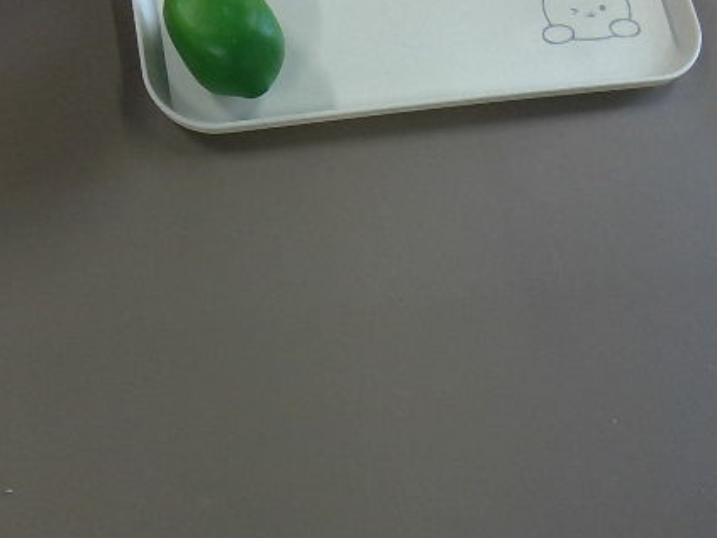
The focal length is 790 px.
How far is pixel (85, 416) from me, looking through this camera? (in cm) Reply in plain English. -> Roughly 35.5 centimeters.
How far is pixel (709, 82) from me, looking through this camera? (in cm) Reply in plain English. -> Roughly 45.7 centimeters.
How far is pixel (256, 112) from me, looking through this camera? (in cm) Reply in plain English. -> Roughly 40.9 centimeters.
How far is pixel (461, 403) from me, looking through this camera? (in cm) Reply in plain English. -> Roughly 37.9 centimeters.
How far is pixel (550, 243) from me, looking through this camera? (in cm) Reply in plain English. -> Roughly 41.2 centimeters.
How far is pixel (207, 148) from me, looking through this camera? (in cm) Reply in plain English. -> Roughly 40.4 centimeters.
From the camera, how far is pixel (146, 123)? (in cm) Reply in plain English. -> It's about 40.4 centimeters away.
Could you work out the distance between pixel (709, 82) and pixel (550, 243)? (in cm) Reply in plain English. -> It's about 14.5 centimeters.
